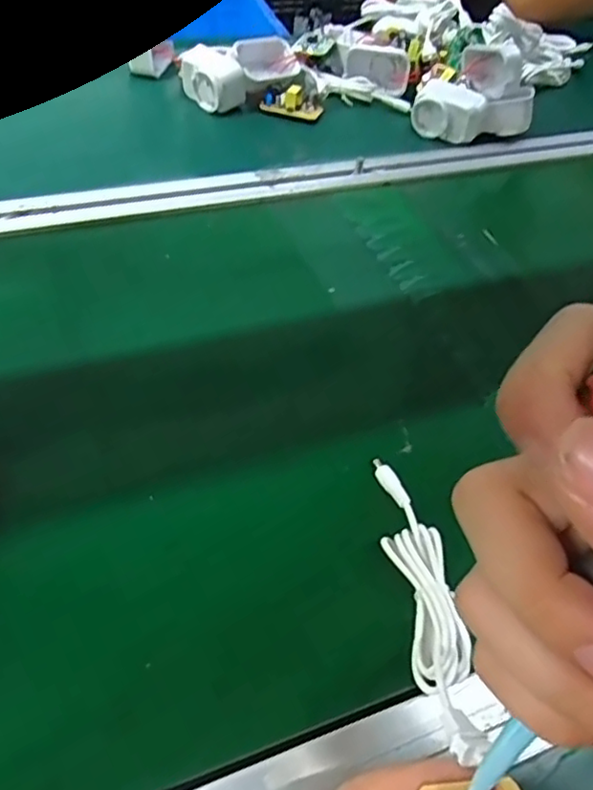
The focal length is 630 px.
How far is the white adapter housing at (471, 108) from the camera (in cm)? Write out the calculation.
Opposite edges: (411, 109), (532, 118)
Physical size ≈ 12.3 cm
Size in pixels = √((532 − 411)² + (118 − 109)²) = 121 px
Distance = focal length × physical size ÷ size in pixels = 630 × 12.3 ÷ 121 = 64.0 cm
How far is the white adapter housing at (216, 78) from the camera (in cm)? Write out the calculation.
Opposite edges: (212, 46), (212, 114)
Physical size ≈ 7.0 cm
Size in pixels = 114 − 46 = 68 px
Distance = focal length × physical size ÷ size in pixels = 630 × 7.0 ÷ 68 = 64.9 cm
